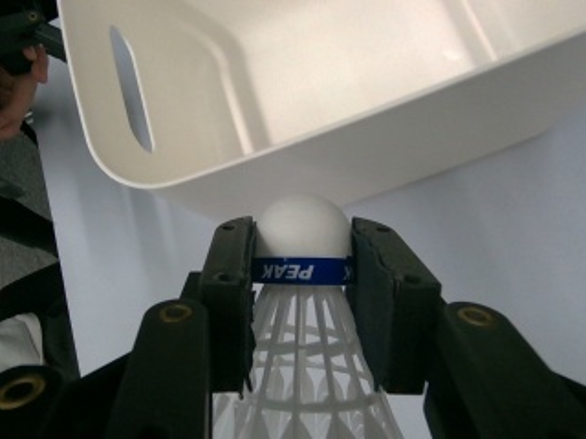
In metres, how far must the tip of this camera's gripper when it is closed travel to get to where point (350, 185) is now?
0.128

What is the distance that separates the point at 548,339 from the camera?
253 millimetres

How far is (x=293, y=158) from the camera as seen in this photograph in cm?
16.5

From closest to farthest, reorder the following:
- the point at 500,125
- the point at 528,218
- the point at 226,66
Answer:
the point at 500,125 → the point at 528,218 → the point at 226,66

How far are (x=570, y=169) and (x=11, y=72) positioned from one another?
1.266 feet

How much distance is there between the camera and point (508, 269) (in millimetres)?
265

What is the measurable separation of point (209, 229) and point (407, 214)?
14.6 cm

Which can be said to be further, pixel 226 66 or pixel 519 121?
pixel 226 66

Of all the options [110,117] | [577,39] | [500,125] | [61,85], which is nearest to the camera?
[577,39]

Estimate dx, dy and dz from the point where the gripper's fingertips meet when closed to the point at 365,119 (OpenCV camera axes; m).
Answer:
(0.027, -0.043, 0.037)

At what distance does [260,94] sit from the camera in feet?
1.048

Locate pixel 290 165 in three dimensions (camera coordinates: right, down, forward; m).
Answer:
(-0.001, -0.023, 0.171)

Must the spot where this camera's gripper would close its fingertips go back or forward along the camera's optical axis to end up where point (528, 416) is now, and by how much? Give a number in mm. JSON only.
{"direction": "back", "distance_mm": 64}

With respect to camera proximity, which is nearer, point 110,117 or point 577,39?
point 577,39

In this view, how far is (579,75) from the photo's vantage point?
0.601ft

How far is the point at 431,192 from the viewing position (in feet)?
0.927

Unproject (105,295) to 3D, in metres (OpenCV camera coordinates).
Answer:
(-0.152, 0.062, 0.311)

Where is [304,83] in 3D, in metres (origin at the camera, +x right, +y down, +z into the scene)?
(0.009, -0.107, 0.314)

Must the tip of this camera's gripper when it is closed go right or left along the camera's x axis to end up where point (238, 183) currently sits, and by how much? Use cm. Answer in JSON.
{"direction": "left", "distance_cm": 2.4}

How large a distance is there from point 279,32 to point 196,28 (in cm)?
6.8

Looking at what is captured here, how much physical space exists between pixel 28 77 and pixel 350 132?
26.4 cm

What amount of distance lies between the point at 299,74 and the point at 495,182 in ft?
0.535

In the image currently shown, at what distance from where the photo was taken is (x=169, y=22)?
0.278 m

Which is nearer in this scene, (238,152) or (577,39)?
(577,39)

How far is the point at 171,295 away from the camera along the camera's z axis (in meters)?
0.301

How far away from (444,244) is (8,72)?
1.076ft

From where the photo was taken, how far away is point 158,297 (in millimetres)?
302
